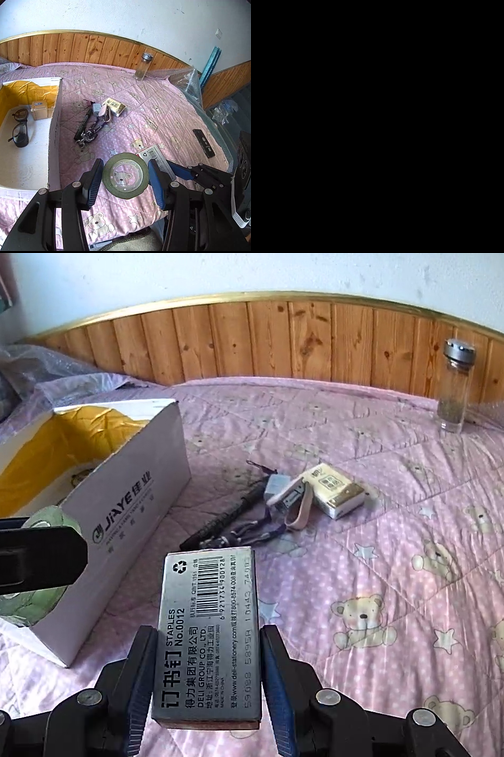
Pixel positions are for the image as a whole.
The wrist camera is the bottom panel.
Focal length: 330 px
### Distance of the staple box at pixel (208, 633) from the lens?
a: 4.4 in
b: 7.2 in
a

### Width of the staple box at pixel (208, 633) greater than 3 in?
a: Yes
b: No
b

